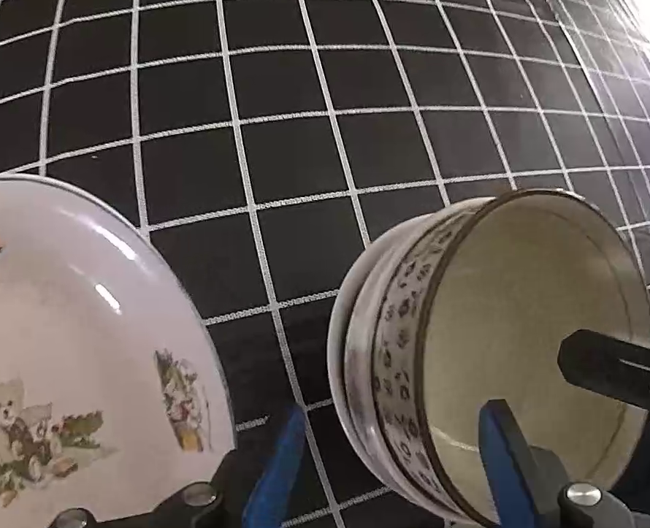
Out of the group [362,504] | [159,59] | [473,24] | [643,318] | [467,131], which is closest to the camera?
[643,318]

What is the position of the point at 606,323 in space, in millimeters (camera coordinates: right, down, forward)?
(102, 21, 139)

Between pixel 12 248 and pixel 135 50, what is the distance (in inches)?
4.56

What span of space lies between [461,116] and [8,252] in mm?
219

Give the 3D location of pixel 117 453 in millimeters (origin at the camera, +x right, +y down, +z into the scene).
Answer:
(-75, 64, 135)

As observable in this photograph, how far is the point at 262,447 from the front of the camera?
0.315 feet

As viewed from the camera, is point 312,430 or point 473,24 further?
point 473,24

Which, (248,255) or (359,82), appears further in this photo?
(359,82)

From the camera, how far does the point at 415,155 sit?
0.686 ft

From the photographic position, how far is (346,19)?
0.224 meters

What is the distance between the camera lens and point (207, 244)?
6.87 inches

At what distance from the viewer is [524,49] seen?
258 mm

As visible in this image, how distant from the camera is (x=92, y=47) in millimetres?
184

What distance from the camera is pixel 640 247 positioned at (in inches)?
9.37

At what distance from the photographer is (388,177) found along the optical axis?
0.202 meters

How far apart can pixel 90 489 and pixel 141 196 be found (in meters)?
0.114

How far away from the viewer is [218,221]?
178 mm

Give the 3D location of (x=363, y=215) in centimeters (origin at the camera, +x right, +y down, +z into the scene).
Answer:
(1.6, -2.1, 19.4)

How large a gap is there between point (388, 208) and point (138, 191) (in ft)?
0.358

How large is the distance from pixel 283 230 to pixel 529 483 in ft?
0.447

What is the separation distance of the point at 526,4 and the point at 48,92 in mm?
321

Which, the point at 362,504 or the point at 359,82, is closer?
the point at 362,504

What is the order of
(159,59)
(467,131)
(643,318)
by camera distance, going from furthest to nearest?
(467,131)
(159,59)
(643,318)
